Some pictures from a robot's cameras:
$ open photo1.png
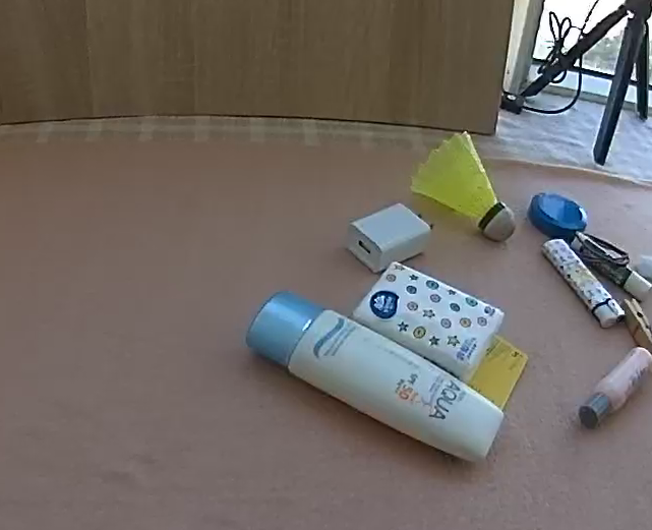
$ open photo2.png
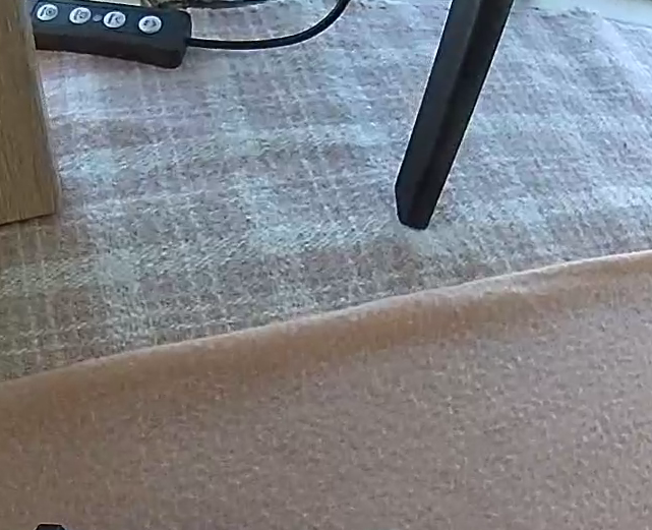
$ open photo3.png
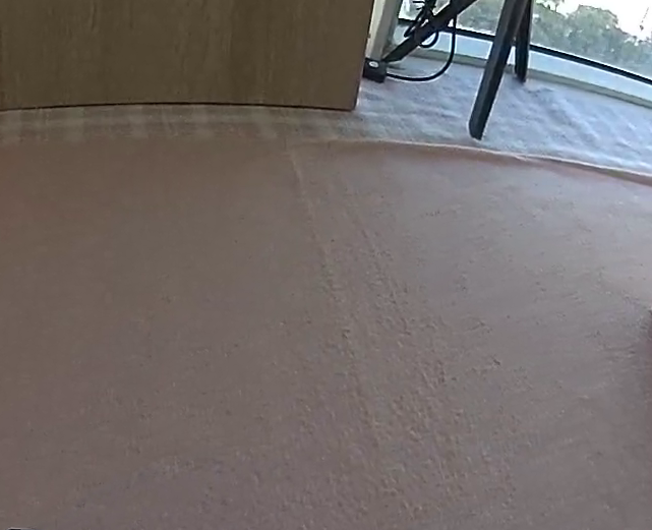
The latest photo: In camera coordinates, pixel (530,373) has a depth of 36.0 centimetres.
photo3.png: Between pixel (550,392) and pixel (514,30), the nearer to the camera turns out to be pixel (550,392).
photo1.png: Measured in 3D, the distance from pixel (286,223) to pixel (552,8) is 43.4 centimetres.
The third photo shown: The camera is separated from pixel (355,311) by 36.0 centimetres.
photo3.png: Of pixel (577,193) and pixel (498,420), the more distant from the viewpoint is pixel (577,193).
